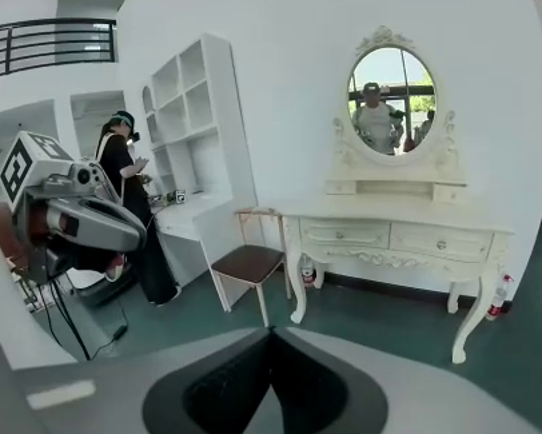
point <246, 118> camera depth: 56.5 in
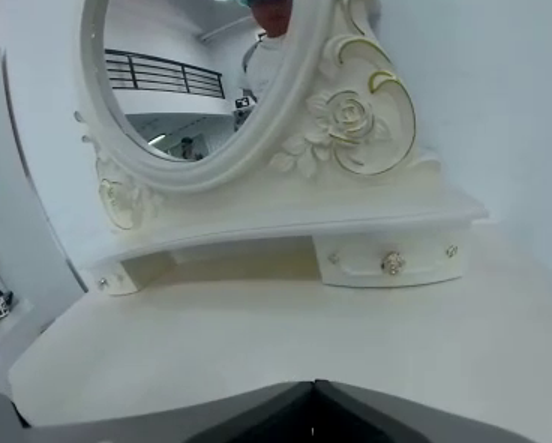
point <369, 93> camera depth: 10.7 in
